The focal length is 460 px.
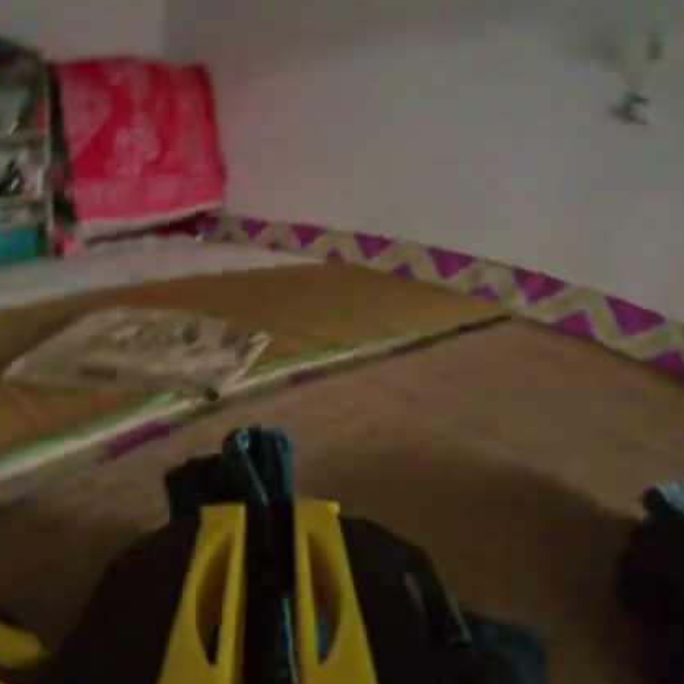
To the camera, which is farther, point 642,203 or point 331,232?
point 331,232

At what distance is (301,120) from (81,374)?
237.8cm

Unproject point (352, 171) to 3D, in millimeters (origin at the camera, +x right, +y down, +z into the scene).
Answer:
(79, -990, 2723)

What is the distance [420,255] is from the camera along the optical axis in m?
2.61

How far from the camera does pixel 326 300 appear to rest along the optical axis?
1.83 metres

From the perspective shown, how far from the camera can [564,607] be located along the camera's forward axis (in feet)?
1.76

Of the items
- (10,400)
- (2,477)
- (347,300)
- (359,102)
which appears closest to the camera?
(2,477)

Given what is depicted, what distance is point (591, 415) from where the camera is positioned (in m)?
1.23

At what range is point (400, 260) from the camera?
8.779 feet

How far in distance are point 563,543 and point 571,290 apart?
5.874ft

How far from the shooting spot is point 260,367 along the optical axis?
1.11 metres

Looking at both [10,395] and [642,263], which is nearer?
[10,395]

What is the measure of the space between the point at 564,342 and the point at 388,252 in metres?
1.12

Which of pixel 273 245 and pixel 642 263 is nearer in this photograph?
pixel 642 263

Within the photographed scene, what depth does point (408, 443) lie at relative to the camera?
891mm

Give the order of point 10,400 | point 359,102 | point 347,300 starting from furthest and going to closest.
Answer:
1. point 359,102
2. point 347,300
3. point 10,400

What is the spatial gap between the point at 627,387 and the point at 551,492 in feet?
3.31

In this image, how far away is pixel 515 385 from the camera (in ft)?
4.29

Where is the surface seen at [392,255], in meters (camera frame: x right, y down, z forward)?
(0.283, -0.490, 2.693)

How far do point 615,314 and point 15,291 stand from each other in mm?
2673

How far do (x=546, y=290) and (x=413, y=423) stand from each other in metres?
1.61

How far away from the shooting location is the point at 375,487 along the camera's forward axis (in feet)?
2.41

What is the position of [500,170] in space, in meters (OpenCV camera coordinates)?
(0.780, -0.881, 2.281)
